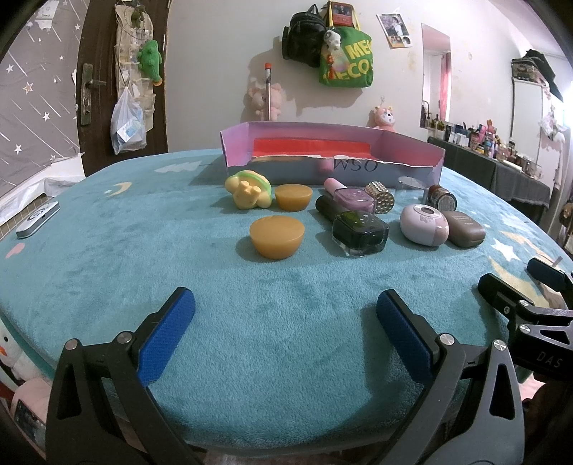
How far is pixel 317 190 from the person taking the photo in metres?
0.258

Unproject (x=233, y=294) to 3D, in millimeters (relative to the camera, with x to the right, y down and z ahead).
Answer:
(-29, 37, 119)

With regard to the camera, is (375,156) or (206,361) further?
(375,156)

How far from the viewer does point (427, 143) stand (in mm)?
293

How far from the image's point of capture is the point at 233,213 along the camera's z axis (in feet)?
0.673

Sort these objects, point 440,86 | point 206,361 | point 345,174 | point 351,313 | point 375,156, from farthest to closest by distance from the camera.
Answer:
1. point 440,86
2. point 375,156
3. point 345,174
4. point 351,313
5. point 206,361

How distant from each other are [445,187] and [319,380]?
1.263 ft

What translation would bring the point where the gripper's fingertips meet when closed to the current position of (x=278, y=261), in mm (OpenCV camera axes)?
(-4, -13, 15)

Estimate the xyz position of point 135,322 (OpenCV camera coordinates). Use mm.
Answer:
(-81, 51, 92)

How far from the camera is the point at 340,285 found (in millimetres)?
125

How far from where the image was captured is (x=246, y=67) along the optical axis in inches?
41.83

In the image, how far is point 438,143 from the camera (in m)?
1.183

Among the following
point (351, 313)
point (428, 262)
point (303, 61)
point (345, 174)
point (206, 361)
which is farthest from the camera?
point (303, 61)

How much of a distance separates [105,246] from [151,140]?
1222 millimetres

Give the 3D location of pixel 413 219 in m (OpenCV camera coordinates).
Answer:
(0.105, -0.008, 0.158)

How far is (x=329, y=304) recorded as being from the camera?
113 millimetres

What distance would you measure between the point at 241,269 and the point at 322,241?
0.066 m

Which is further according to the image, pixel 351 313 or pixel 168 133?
pixel 168 133

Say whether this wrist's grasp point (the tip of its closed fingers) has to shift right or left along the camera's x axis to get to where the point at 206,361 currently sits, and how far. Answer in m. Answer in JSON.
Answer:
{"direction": "left", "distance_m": 0.035}

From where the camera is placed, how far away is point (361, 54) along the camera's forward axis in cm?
88.7

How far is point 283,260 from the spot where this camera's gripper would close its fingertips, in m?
0.021

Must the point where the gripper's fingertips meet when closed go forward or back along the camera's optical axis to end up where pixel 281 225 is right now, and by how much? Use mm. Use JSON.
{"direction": "forward", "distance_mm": 24}

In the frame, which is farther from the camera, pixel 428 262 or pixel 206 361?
pixel 428 262

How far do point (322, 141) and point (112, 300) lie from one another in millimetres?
453

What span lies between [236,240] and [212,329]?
0.260ft

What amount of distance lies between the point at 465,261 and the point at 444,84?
180.4cm

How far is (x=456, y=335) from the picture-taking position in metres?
0.084
